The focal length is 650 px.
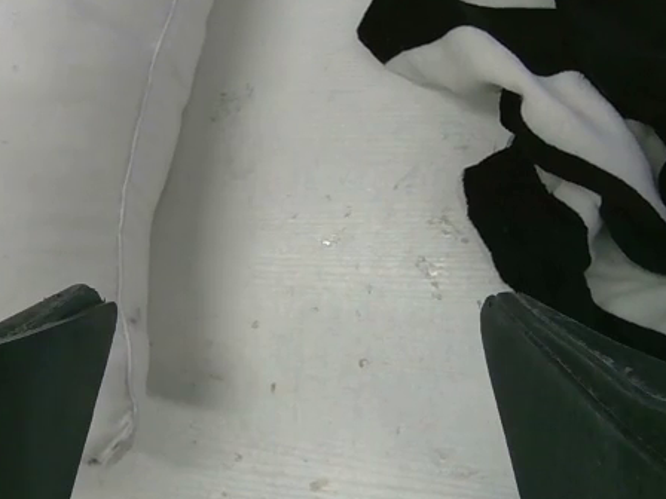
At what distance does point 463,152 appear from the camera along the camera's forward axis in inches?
16.15

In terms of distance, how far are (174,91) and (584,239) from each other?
0.854ft

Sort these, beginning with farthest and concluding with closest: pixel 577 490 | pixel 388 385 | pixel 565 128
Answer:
pixel 388 385, pixel 565 128, pixel 577 490

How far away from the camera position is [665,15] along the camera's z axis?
0.325m

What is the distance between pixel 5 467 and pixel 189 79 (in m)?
0.364

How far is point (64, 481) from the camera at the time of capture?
122 millimetres

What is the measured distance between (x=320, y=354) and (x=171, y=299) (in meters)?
0.117

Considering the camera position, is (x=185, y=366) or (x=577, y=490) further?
(x=185, y=366)

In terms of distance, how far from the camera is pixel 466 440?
1.278 feet

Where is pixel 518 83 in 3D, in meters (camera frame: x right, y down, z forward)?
(0.094, -0.085, 0.329)

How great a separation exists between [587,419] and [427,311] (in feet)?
1.012

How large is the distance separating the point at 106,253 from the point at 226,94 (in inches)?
6.49

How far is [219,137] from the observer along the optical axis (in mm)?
462

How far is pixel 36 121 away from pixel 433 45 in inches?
8.98

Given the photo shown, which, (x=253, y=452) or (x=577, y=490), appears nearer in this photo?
(x=577, y=490)

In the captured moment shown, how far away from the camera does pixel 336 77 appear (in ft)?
1.448

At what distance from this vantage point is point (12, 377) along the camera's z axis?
9.9 centimetres

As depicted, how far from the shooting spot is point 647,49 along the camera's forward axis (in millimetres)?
322

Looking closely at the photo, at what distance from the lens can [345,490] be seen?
0.407 m

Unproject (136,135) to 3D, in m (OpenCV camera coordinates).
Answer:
(-0.116, -0.067, 0.371)

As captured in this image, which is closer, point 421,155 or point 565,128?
point 565,128

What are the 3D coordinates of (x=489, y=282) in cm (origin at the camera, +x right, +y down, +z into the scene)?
(9.4, 2.0, 39.6)

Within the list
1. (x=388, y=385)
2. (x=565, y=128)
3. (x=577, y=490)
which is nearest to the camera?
(x=577, y=490)
